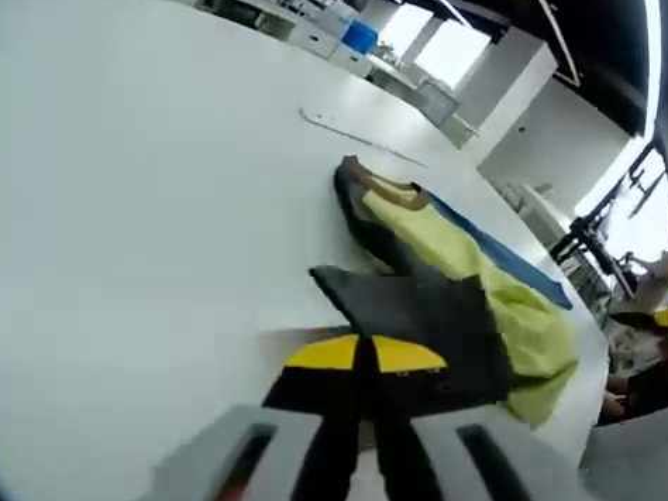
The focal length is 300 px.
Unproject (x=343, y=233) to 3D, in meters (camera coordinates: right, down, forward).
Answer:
(0.008, -0.015, 0.270)

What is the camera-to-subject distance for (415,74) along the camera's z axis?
10.743 ft

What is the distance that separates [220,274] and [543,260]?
2.485 ft

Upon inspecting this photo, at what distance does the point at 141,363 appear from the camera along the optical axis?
115 millimetres

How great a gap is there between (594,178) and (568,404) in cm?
510.4

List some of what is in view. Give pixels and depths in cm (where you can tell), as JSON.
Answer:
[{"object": "white table", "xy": [97, 191]}, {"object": "garment", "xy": [441, 291], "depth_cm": 15.7}, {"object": "blue template", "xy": [505, 254]}]

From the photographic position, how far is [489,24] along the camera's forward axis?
3.858m

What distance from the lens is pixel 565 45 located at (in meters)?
2.427

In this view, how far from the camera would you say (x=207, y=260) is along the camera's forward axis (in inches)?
6.94

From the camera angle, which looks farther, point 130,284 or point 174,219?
point 174,219

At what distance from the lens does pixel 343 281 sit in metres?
0.144

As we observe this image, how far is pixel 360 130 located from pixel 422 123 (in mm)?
558

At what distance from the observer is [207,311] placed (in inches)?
6.10

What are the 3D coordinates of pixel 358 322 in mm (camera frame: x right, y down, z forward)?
(10, 32, 129)

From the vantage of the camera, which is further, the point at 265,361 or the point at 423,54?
the point at 423,54

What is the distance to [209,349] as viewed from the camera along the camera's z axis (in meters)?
0.141

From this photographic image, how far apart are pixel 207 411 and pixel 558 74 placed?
19.977 ft

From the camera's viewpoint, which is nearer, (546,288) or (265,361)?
(265,361)
